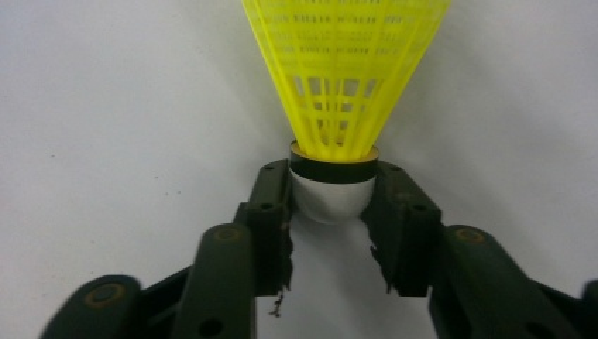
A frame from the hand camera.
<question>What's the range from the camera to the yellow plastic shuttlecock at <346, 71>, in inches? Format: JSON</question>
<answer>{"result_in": 2.5}</answer>
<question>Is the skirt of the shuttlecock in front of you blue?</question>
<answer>No, it's yellow.</answer>
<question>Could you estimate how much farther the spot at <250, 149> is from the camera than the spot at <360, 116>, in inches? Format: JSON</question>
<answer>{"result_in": 1.4}</answer>
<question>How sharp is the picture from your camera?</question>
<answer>It is somewhat soft and grainy, with the nearest parts of the gripper blurred.</answer>
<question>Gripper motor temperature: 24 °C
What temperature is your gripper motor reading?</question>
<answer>24 °C</answer>
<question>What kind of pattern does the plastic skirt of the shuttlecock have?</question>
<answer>An open grid or mesh</answer>
